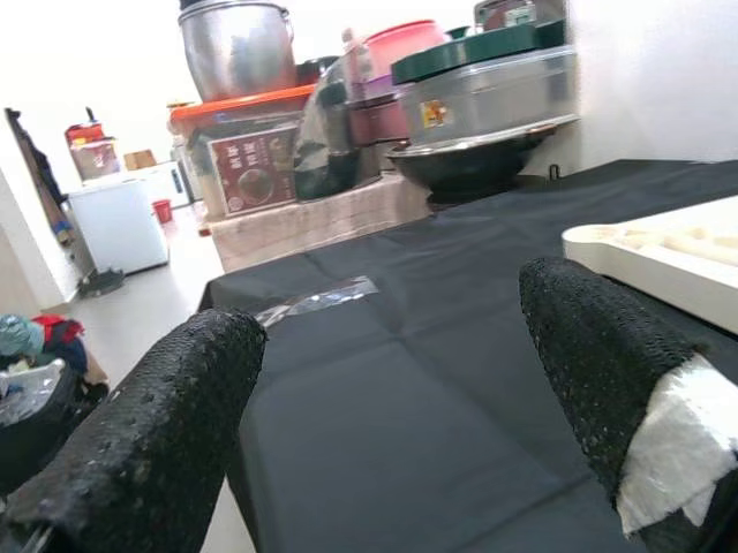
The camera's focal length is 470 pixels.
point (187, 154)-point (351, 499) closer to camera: Point (351, 499)
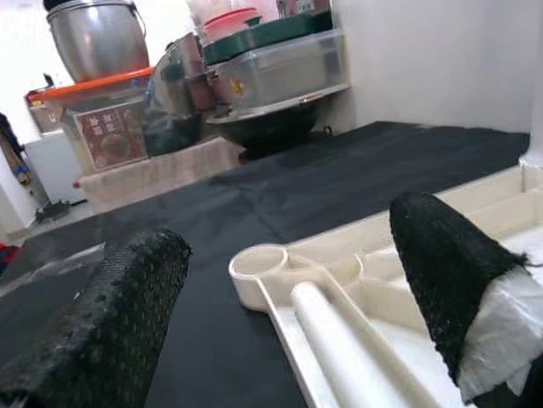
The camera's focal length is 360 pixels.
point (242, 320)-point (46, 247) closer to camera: Point (242, 320)
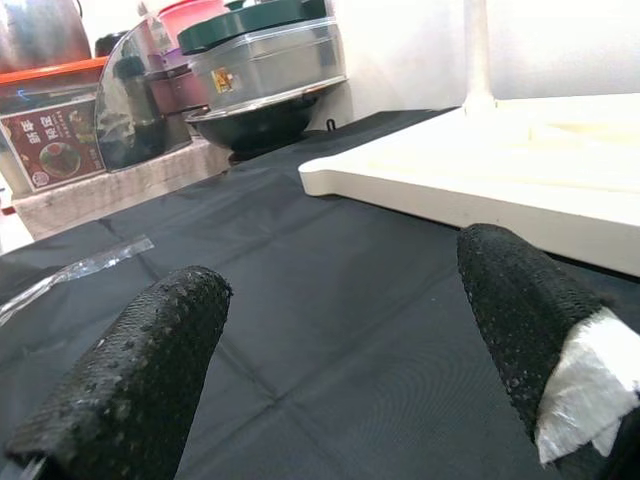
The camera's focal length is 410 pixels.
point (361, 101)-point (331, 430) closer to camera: Point (331, 430)
